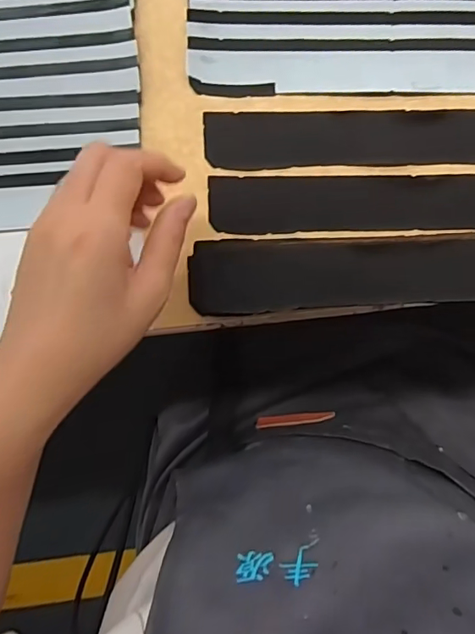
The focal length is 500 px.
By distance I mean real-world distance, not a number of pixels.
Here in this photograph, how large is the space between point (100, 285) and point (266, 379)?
270 mm

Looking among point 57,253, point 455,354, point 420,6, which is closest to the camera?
point 57,253

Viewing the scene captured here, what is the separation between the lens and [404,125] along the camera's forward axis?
29.4cm

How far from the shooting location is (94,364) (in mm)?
246

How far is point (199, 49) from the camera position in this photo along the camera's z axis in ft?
0.987

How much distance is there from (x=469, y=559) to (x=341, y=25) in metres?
0.314

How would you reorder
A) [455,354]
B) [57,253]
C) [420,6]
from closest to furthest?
[57,253], [420,6], [455,354]

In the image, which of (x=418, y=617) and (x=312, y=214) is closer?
(x=418, y=617)

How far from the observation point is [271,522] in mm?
285

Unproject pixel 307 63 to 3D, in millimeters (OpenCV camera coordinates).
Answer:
(45, -163, 297)

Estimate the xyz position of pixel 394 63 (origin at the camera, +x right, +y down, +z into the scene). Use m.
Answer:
(0.100, -0.161, 0.287)

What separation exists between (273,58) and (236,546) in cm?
27.9

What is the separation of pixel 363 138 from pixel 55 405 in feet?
0.749

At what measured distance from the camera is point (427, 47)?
0.285 metres

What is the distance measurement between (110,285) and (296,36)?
0.200 meters

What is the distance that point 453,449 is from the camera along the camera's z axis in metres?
0.473

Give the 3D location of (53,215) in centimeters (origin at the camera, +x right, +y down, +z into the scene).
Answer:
(-8.5, -4.9, 24.1)

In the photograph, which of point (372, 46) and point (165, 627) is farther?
point (372, 46)

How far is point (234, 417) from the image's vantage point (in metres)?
0.456

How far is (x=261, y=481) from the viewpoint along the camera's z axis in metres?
0.323

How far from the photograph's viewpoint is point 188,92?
1.004 ft

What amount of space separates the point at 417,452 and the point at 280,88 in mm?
301

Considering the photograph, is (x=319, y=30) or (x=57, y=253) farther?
(x=319, y=30)
